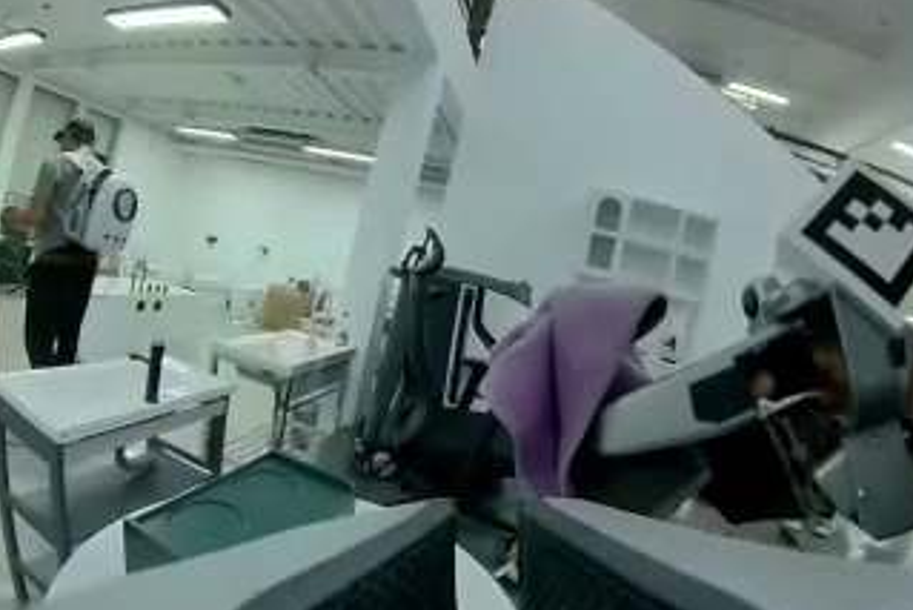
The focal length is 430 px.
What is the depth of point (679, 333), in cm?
304.2
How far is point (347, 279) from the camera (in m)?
2.476
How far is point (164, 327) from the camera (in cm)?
345.9
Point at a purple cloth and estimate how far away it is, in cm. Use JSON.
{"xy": [553, 373], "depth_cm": 20.8}
